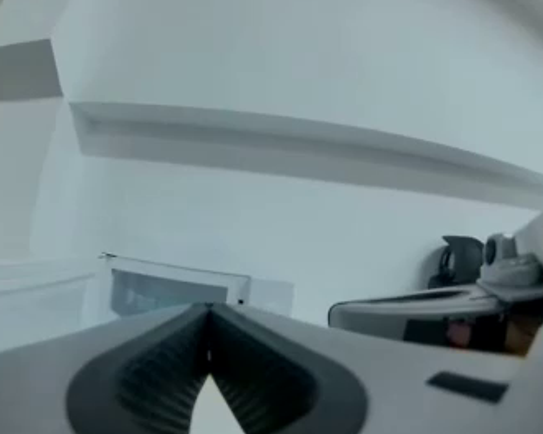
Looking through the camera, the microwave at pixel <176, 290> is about 57.7 cm away.
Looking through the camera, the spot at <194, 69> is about 70.1 cm away.
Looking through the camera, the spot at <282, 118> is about 76.9 cm away.
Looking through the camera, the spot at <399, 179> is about 99.5 cm away.
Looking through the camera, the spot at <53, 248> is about 64.2 cm away.
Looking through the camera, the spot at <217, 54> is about 72.0 cm away.
